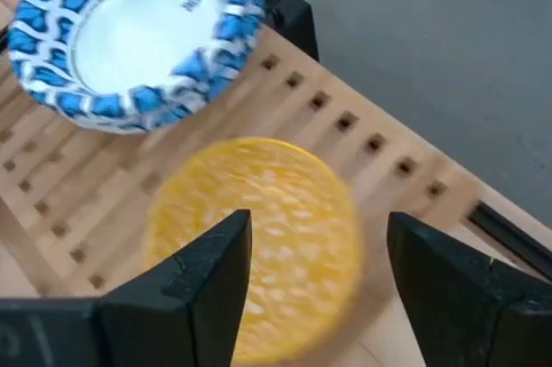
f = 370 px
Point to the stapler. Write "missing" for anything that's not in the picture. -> missing
The white bowl at (134, 40): how far above or below the gripper axis, as the wrist camera sees it (millimetres)? No need to be exact. Write "missing" for anything that's not in the picture. -> up: 43 mm
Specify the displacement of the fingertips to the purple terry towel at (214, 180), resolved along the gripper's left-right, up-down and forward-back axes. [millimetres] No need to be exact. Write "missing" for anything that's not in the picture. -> missing
